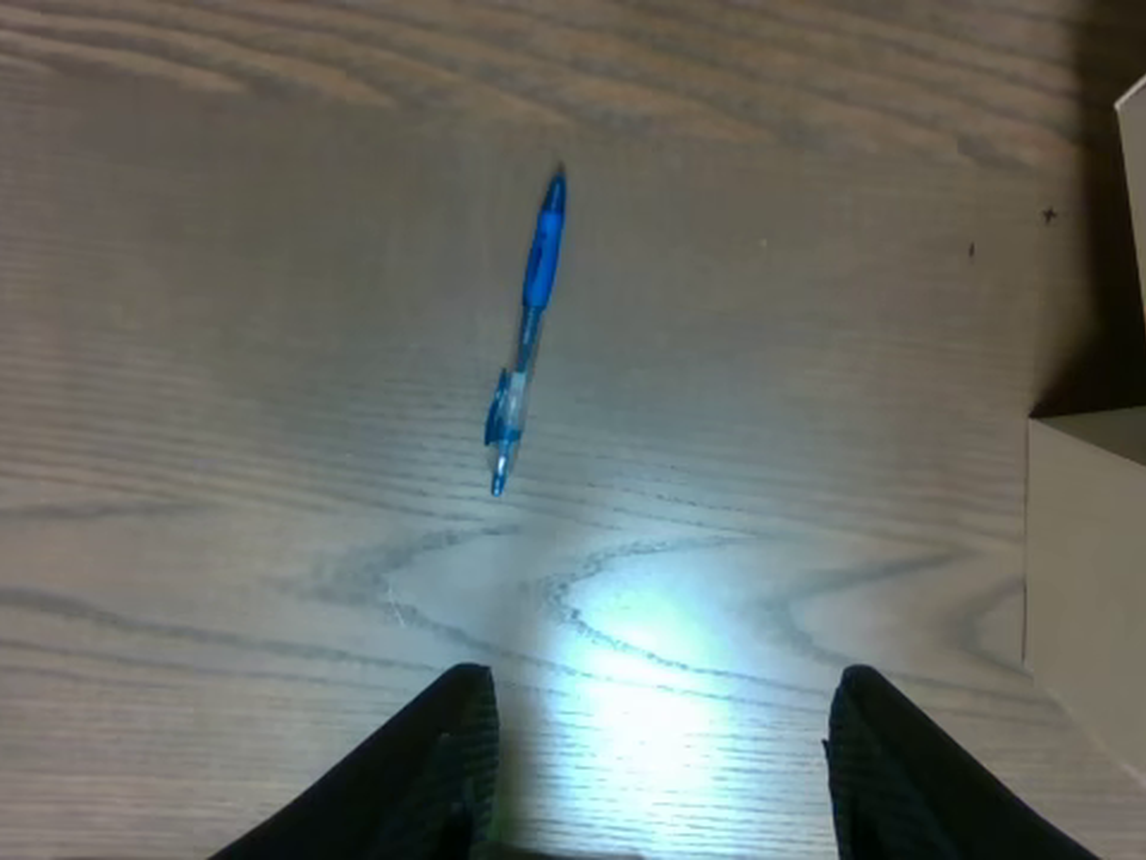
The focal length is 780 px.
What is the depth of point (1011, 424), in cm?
37.1
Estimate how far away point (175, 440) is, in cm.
34.8
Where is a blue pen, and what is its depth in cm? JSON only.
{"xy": [504, 416], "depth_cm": 34.9}
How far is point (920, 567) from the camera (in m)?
0.385
